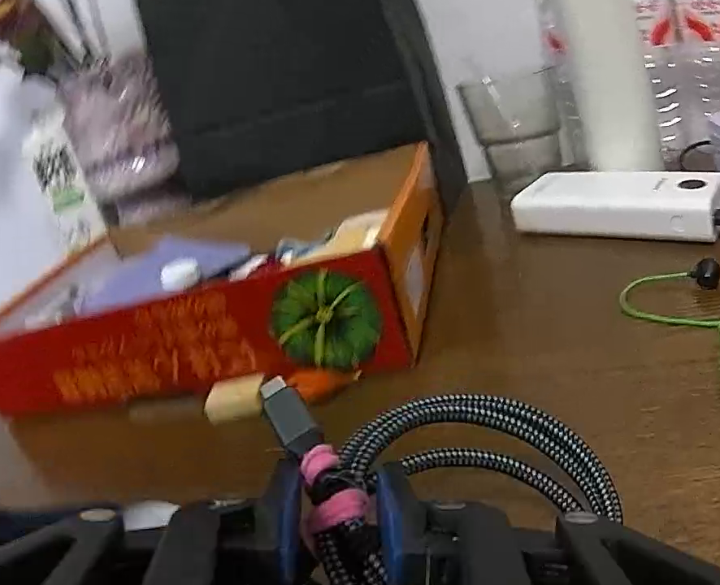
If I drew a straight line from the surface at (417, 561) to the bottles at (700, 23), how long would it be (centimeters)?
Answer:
52.4 centimeters.
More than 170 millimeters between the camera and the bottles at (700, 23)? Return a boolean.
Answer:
True
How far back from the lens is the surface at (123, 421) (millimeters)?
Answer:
348 millimeters.
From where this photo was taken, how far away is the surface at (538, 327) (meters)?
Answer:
0.309 meters.
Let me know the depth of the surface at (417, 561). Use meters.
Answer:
0.088 meters.
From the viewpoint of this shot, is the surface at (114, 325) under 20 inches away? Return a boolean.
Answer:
True
